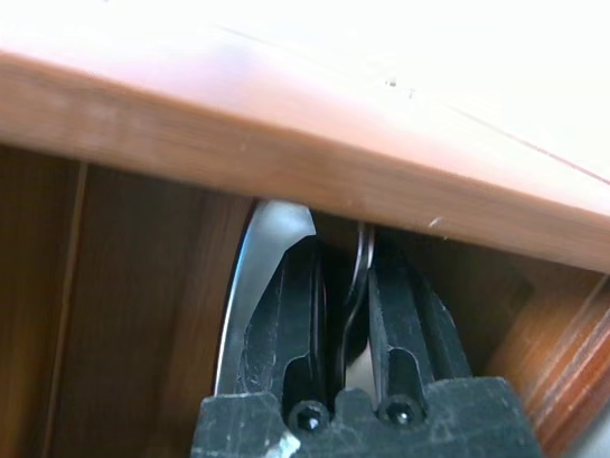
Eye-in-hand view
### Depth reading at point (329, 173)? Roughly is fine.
Maybe 0.06 metres.

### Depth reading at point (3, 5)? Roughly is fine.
Maybe 0.06 metres.

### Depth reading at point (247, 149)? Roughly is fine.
Maybe 0.06 metres.

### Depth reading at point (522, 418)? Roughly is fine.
Maybe 0.06 metres.

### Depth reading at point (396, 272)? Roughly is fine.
Maybe 0.09 metres.

